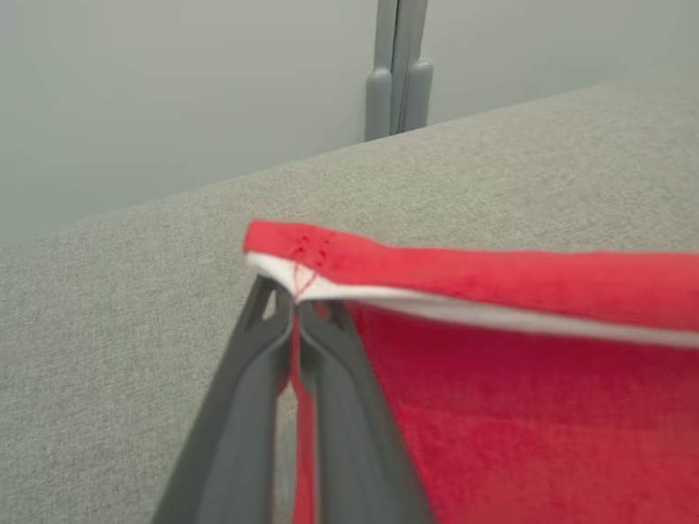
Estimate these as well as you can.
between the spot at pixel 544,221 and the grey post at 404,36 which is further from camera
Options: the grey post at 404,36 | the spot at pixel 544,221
the grey post at 404,36
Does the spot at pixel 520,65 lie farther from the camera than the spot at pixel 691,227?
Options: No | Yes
Yes
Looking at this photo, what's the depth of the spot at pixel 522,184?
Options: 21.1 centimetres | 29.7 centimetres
29.7 centimetres
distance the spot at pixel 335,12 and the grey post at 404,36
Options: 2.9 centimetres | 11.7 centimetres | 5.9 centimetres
11.7 centimetres
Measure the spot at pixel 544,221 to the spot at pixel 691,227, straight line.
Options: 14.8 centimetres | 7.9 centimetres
7.9 centimetres
